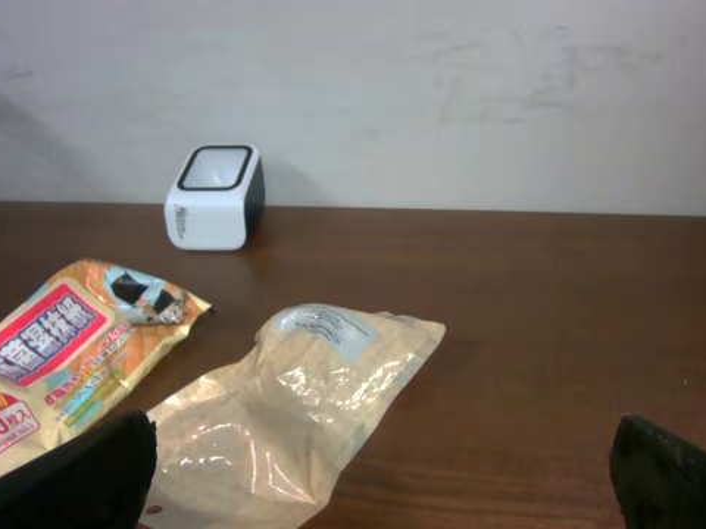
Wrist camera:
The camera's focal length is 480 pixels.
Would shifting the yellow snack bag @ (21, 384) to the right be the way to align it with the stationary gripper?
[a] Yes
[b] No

[a] Yes

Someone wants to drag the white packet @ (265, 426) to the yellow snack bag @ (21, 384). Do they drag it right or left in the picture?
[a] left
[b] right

[a] left

